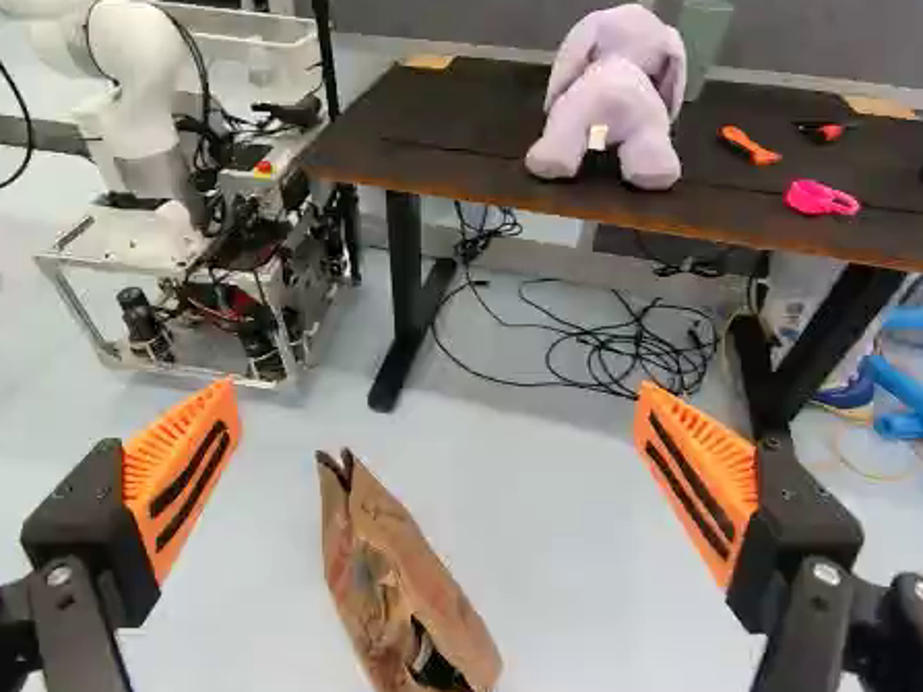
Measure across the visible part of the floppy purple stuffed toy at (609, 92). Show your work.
True size: about 21.3 cm
Endpoints: (549, 86), (682, 100)
Apparent size = sqrt((682 - 549)^2 + (100 - 86)^2) = 134 px
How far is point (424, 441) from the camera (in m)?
1.128
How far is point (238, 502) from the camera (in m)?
1.018
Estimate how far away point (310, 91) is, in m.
1.093
